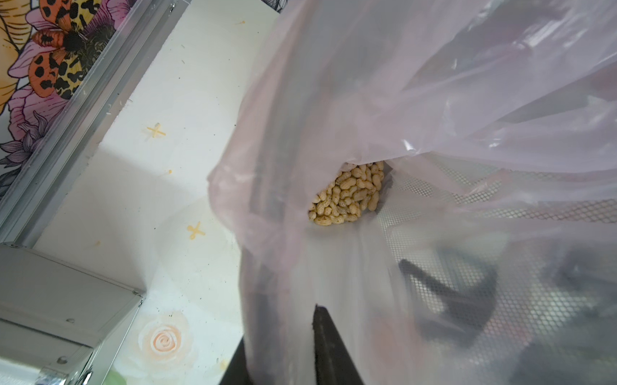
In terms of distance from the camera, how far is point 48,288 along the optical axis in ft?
0.701

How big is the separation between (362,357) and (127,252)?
294 millimetres

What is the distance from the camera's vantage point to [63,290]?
0.221 meters

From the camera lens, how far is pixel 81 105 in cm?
30.4

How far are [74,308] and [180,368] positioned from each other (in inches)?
6.22

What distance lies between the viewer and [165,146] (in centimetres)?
31.3

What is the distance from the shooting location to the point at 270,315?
7.4cm

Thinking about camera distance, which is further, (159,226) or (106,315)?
(159,226)

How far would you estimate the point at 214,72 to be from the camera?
0.339 m

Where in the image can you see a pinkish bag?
[440,90]

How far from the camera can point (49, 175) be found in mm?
281

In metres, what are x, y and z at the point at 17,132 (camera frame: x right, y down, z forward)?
(-0.343, -0.066, 0.261)

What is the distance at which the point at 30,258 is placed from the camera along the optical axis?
0.801 ft

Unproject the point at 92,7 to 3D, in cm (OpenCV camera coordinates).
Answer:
(-26.8, -21.5, 27.6)

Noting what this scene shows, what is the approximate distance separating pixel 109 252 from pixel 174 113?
0.185m

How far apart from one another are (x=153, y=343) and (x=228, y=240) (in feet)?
0.480

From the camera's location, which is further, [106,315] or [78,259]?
[78,259]
